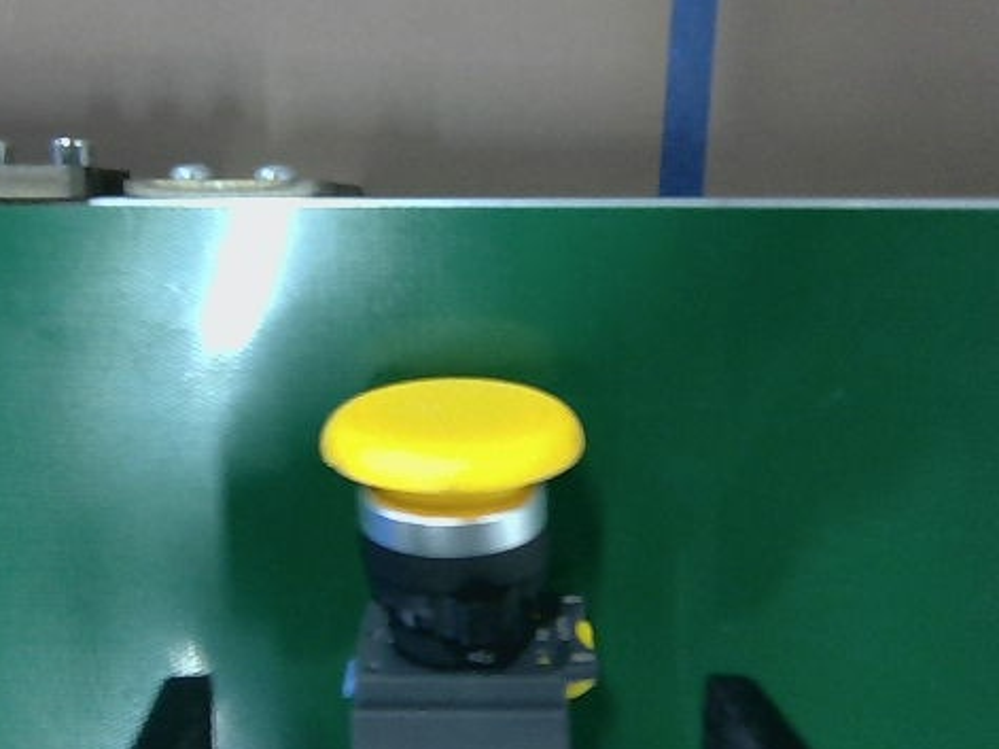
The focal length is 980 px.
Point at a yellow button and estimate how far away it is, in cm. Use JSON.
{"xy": [437, 444], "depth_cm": 14.6}
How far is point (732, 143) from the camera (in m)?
0.223
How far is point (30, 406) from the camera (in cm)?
17.5
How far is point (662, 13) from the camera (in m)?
0.220
